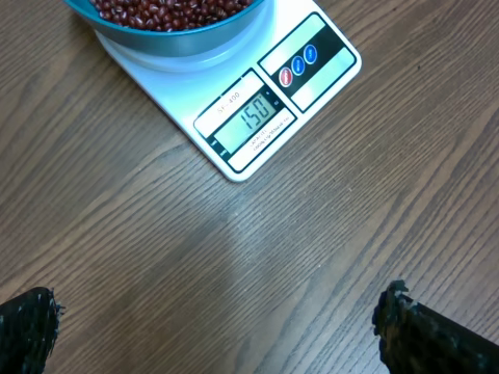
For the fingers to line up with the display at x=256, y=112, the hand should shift 1.0 inches to the right.
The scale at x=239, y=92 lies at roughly 10.5 inches from the camera.
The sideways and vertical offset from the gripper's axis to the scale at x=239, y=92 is 0.5 inches to the right and 0.9 inches up.
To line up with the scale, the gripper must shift right.
